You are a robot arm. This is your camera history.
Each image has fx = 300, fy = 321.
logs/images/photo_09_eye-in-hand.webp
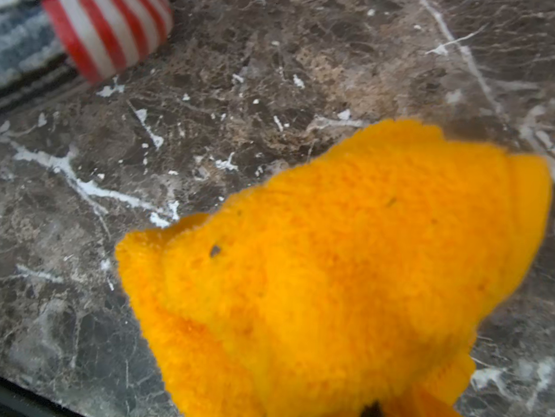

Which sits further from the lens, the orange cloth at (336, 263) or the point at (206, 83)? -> the point at (206, 83)
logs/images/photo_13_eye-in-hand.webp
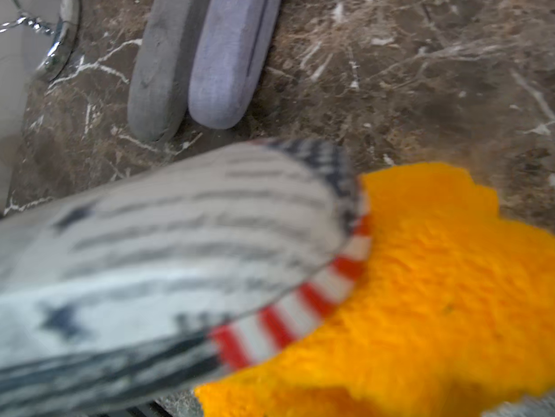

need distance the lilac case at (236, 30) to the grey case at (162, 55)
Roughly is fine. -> 0.09 m
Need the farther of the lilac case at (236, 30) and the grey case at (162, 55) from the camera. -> the grey case
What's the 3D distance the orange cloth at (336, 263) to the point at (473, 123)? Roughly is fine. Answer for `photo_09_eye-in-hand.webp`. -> 0.14 m
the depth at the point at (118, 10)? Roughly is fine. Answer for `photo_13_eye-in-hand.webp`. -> 0.43 m
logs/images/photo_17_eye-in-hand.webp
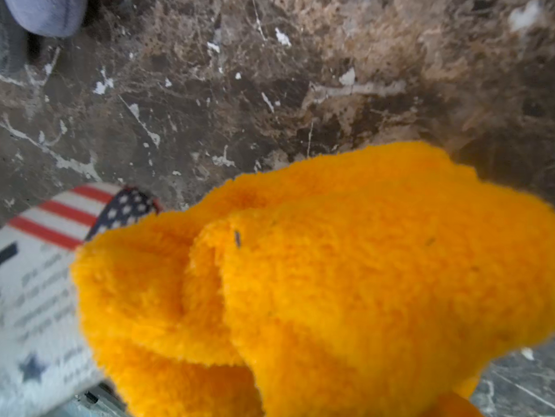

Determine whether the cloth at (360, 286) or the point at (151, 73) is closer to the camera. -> the cloth at (360, 286)
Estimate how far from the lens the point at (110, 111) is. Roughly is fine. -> 0.22 m
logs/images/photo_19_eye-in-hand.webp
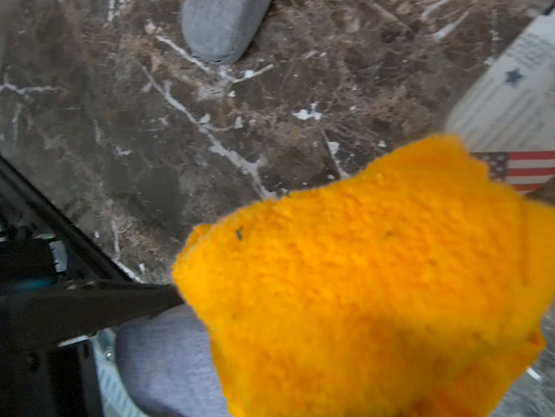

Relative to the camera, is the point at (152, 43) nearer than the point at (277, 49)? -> no
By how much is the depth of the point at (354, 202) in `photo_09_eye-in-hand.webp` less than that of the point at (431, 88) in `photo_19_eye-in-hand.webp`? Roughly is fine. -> 0.12 m
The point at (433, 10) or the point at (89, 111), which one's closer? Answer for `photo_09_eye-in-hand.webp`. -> the point at (433, 10)
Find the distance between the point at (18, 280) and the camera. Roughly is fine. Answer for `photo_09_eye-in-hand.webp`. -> 0.27 m
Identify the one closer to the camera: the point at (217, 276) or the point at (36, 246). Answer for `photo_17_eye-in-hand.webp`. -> the point at (217, 276)
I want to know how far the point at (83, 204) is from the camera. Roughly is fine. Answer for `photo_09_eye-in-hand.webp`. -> 0.25 m
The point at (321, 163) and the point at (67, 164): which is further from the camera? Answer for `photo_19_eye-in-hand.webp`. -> the point at (67, 164)
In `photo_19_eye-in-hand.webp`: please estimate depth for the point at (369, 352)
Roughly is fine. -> 0.06 m
